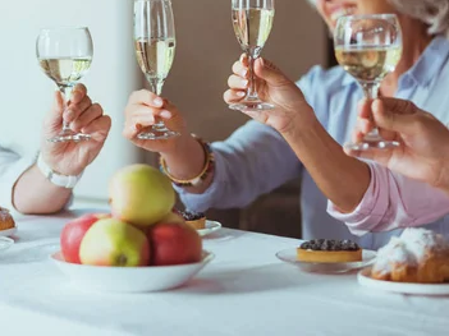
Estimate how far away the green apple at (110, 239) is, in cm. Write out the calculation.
Opposite edges: (79, 246), (149, 246)
Physical size ≈ 8.4 cm
Size in the image = 149 - 79 = 70 px
Focal length ≈ 1090 px
Distance = focal length * physical size / size in the image = 1090 * 8.4 / 70 = 130.8 cm
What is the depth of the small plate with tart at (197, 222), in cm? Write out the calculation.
Opposite edges: (178, 211), (216, 231)
Physical size ≈ 7.0 cm
Size in the image = sqrt((216 - 178)^2 + (231 - 211)^2) = 43 px
Distance = focal length * physical size / size in the image = 1090 * 7.0 / 43 = 177.4 cm
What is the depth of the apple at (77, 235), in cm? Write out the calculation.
Opposite edges: (93, 213), (64, 261)
Physical size ≈ 6.9 cm
Size in the image = sqrt((93 - 64)^2 + (261 - 213)^2) = 56 px
Distance = focal length * physical size / size in the image = 1090 * 6.9 / 56 = 134.3 cm
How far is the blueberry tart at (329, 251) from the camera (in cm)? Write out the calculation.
Opposite edges: (296, 251), (362, 251)
Physical size ≈ 9.1 cm
Size in the image = 362 - 296 = 66 px
Distance = focal length * physical size / size in the image = 1090 * 9.1 / 66 = 150.3 cm
